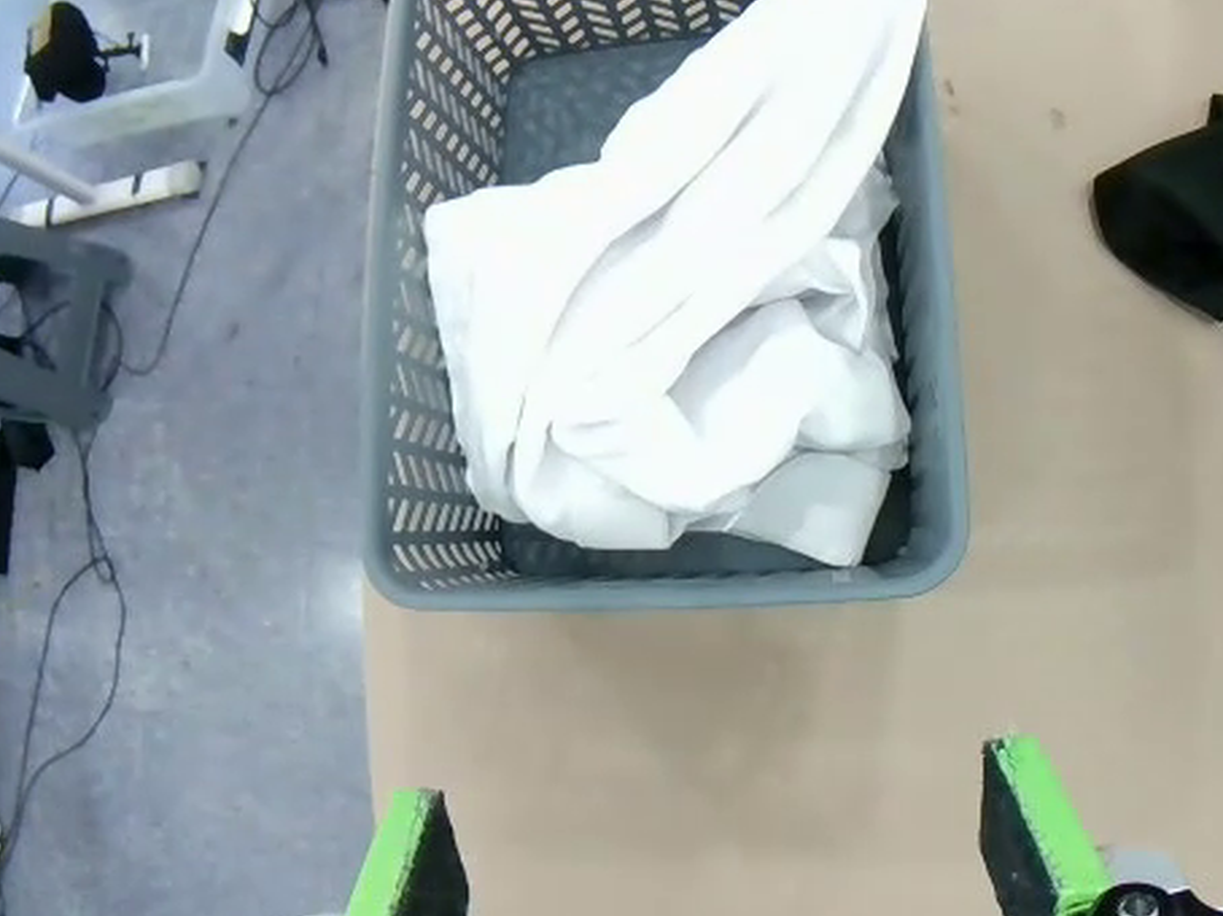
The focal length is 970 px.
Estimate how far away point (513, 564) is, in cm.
47.5
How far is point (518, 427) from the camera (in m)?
0.378
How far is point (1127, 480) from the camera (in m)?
0.444
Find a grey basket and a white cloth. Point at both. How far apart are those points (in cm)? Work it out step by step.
Grey basket: at (532, 28), depth ≈ 46.4 cm
White cloth: at (664, 321), depth ≈ 35.4 cm
Offset in the image plane ≈ 19.8 cm
Depth offset = 46.4 - 35.4 = 11.0 cm
Total distance = sqrt(offset in the image plane^2 + depth offset^2) = sqrt(19.8^2 + 11.0^2) = 22.7 cm
